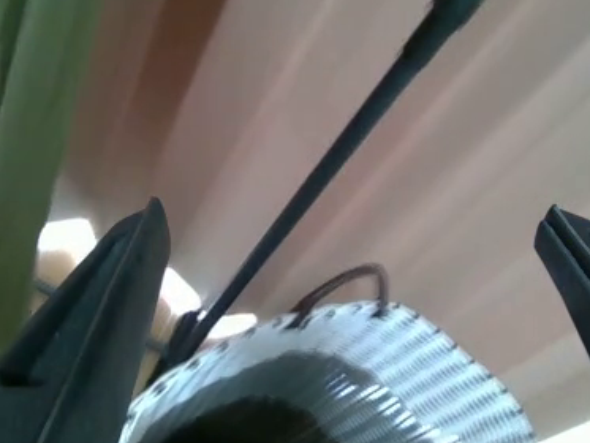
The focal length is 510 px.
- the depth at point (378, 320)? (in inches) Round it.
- It's roughly 26 inches from the lens.
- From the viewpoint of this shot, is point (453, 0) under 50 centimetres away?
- yes
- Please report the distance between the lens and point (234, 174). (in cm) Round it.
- Somewhere near 85 centimetres.
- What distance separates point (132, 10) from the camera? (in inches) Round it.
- Roughly 27 inches.
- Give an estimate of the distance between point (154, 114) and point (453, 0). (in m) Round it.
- I get 0.52 metres.
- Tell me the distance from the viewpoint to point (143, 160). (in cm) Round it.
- About 86 centimetres.
